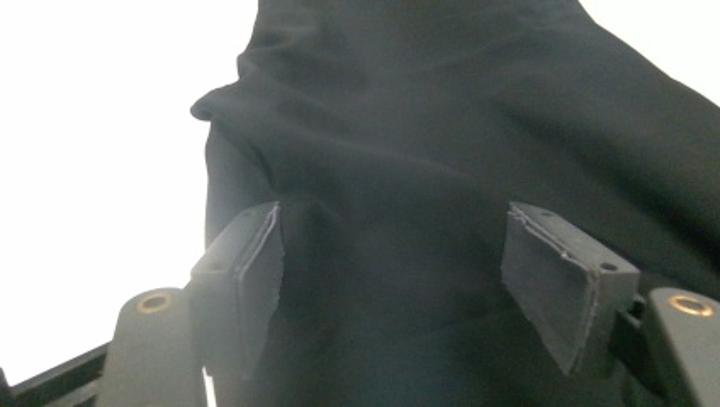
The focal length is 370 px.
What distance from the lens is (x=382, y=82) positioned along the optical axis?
175 mm

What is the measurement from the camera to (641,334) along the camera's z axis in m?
0.06

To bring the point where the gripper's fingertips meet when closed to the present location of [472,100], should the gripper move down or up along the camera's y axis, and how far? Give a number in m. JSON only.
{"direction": "up", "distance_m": 0.052}

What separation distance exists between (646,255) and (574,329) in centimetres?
7.1

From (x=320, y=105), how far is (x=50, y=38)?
179 millimetres

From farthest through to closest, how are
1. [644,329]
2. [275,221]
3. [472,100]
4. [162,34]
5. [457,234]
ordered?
[162,34] > [472,100] > [457,234] > [275,221] > [644,329]

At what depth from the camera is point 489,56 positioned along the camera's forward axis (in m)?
0.17

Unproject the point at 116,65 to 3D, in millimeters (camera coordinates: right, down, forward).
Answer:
(-134, -76, 202)

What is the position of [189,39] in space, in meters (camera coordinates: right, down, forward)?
(-0.096, -0.093, 0.208)

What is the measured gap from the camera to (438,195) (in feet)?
0.44

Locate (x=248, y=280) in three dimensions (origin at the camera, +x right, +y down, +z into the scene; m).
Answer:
(-0.022, 0.015, 0.072)

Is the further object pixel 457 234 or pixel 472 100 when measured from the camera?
pixel 472 100

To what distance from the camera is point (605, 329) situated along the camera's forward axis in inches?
2.65

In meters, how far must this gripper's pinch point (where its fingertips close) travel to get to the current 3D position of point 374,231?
0.02

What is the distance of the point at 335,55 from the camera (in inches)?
7.17

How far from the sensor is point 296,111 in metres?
0.17

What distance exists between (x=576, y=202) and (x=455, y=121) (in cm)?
5.8

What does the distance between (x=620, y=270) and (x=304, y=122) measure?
12.9 centimetres

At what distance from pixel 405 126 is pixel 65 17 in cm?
22.4

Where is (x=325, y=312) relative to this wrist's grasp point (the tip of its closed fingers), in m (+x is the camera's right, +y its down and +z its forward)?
(-0.019, 0.028, 0.002)

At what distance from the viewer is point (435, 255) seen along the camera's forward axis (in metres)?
0.12

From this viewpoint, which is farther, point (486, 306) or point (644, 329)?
point (486, 306)

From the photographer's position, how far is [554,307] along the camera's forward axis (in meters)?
0.08

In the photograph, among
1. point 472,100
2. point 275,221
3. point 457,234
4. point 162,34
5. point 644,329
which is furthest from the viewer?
point 162,34

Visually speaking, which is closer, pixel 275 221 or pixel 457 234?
pixel 275 221

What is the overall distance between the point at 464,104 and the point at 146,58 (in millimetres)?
173

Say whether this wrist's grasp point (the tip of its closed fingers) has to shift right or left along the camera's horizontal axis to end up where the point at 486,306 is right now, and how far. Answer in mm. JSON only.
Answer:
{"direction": "right", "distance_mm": 30}
